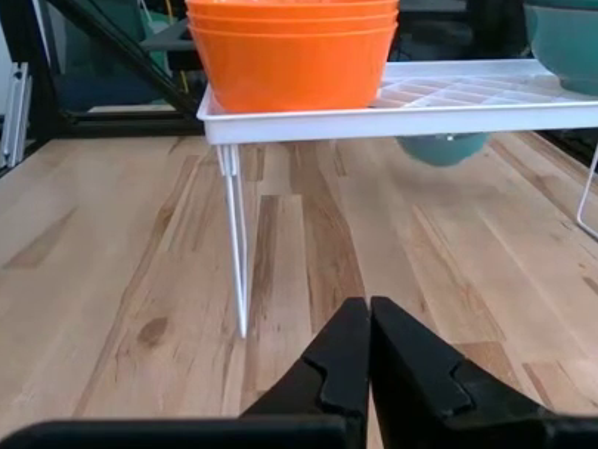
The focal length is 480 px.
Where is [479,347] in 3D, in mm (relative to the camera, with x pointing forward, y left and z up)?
(311, -121, -83)

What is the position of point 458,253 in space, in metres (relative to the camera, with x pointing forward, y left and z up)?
(0.415, -0.142, -0.026)

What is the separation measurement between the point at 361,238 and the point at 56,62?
1.820 ft

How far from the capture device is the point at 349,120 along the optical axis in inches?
10.38

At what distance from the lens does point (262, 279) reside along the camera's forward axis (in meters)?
0.391

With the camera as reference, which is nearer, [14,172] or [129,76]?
[14,172]

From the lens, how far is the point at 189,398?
0.932 feet

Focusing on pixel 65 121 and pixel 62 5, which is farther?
pixel 65 121

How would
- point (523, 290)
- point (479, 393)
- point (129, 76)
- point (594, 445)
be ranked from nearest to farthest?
point (594, 445) → point (479, 393) → point (523, 290) → point (129, 76)

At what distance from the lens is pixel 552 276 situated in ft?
1.240

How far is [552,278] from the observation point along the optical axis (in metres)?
0.378

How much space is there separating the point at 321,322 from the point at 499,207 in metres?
0.262

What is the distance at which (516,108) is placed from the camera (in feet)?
0.880

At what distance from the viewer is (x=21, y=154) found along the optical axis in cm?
66.0

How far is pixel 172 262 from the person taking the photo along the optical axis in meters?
0.419

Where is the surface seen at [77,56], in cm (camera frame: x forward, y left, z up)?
(78.1, 34.9, 26.5)

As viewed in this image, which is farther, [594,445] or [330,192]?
[330,192]

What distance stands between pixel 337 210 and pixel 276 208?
0.063 meters

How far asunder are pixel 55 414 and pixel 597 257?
0.428 meters

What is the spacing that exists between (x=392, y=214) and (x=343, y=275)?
4.79 inches

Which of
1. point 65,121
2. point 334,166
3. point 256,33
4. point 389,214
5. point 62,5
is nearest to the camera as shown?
point 256,33

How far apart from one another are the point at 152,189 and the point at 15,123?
25.5 cm

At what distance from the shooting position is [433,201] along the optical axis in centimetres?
50.9
